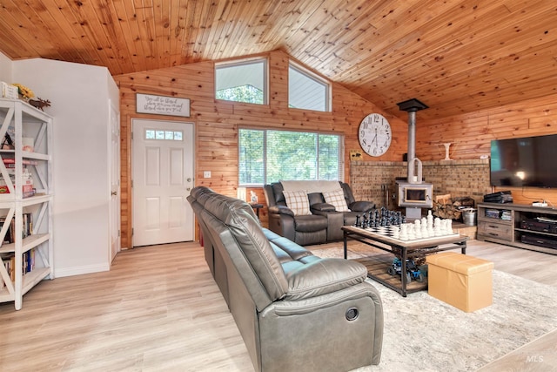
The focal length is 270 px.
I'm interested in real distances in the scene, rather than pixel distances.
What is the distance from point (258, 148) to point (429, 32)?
319 cm

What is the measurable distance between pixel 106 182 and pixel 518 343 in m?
4.04

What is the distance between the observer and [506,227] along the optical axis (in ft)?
14.4

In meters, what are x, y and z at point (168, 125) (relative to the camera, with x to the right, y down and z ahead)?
(-1.81, -1.00, 4.52)

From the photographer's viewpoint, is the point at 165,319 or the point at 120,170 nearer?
the point at 165,319

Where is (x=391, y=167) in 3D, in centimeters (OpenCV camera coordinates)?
(262, -42, 638)

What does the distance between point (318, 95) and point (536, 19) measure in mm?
3421

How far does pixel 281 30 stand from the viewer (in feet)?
14.1

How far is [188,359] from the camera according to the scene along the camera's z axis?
1703 millimetres

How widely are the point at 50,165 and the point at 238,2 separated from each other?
2770mm

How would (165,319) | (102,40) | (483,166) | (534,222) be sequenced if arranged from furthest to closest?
(483,166) → (534,222) → (102,40) → (165,319)

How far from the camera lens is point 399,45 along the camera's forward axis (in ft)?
13.8

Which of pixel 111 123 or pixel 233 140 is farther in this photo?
pixel 233 140

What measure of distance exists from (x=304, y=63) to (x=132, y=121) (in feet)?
11.2

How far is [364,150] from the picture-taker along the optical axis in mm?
6109

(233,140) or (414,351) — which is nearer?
(414,351)

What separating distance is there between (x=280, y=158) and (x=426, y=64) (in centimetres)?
291

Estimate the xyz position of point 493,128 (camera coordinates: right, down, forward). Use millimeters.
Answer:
(3893, -1038, 4961)

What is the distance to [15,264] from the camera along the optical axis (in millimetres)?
2342

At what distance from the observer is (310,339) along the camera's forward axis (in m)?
1.41

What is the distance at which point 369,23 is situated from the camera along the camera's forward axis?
12.8 ft

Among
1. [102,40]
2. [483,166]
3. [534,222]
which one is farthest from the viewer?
[483,166]

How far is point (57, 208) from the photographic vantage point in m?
3.05
